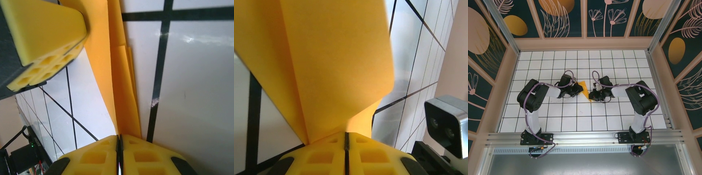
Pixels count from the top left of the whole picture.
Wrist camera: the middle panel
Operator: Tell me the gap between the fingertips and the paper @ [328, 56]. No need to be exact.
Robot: about 52 mm
